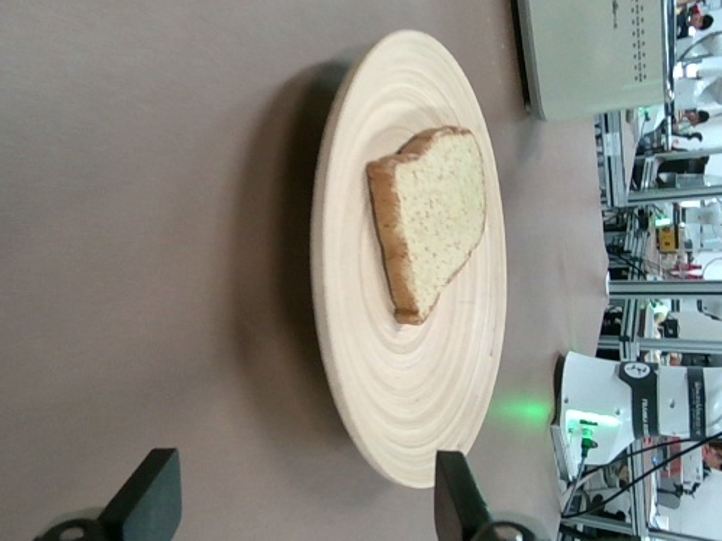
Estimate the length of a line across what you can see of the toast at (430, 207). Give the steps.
Real size: about 11.3 cm
Opposite edges: (418, 133), (444, 289)
Size in the image = sqrt((444 - 418)^2 + (289 - 133)^2) = 158 px
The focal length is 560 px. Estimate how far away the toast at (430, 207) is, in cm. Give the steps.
Distance from the camera = focal length * real size / size in the image = 560 * 11.3 / 158 = 40.1 cm
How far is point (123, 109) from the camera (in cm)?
22.2
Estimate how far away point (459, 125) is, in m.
0.442
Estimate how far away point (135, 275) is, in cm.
22.7
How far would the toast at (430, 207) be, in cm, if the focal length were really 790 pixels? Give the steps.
Distance from the camera = focal length * real size / size in the image = 790 * 11.3 / 158 = 56.5 cm
